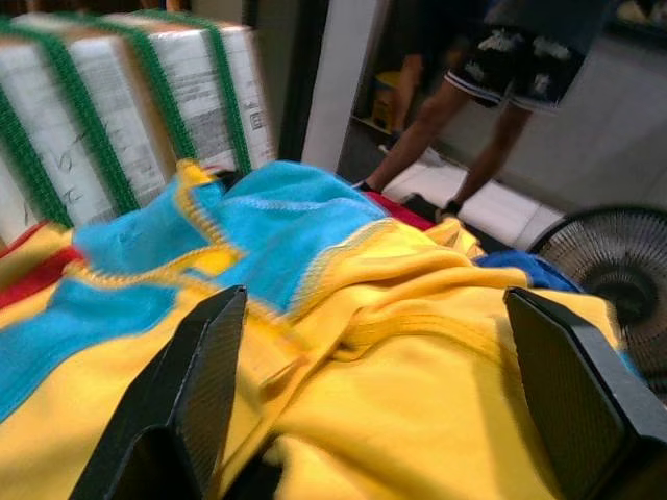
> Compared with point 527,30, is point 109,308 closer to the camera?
yes
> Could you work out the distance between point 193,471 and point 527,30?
Just about 131.8 cm.
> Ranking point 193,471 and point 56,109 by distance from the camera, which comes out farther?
Point 56,109, by depth.
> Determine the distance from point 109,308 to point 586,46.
They're about 134.4 cm apart.
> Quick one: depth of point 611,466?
It's 6.7 cm away.
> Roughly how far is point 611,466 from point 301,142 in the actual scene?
It comes to 104.1 cm.
